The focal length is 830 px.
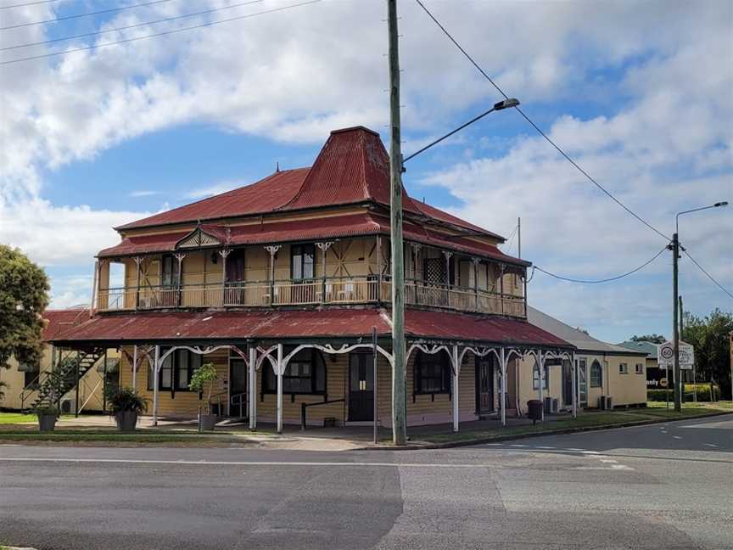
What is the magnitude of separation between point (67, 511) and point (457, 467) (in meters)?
7.38

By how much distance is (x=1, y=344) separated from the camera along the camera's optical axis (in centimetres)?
2645

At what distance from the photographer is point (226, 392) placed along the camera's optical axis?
29188 mm

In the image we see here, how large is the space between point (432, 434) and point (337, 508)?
1279 cm

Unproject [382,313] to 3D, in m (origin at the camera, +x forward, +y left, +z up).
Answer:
(24.67, -0.47, -1.15)

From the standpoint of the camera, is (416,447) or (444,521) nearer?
(444,521)

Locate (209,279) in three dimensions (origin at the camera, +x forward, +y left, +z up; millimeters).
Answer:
(30703, 5836, -173)

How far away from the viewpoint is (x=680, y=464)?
16.5m

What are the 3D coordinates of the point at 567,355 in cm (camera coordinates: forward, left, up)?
(3198, -775, -310)

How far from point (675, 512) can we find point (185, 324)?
1961 cm

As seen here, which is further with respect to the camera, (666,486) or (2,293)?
(2,293)

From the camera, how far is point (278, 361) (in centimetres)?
2356

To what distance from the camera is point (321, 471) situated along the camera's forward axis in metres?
14.7

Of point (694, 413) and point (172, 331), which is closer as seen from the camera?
point (172, 331)

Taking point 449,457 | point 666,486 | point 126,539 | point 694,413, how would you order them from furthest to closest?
1. point 694,413
2. point 449,457
3. point 666,486
4. point 126,539

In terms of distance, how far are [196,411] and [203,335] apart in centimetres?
530

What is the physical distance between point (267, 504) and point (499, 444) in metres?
11.4

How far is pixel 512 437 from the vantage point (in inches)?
909

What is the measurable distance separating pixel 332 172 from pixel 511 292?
1111cm

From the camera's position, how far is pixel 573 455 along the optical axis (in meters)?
17.9

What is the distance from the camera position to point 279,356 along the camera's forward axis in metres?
23.5

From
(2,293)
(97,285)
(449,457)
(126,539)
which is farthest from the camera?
(97,285)

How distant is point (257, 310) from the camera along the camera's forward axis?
27.9 metres
